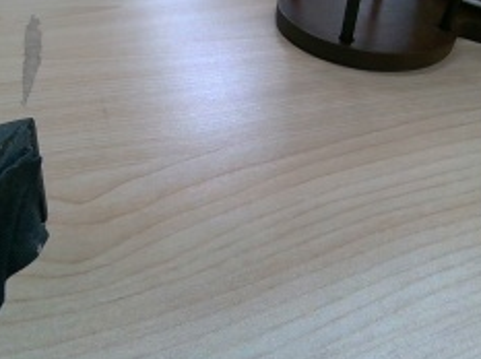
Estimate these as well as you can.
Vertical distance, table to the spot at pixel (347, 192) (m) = 0.000
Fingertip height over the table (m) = 0.049
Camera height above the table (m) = 0.126
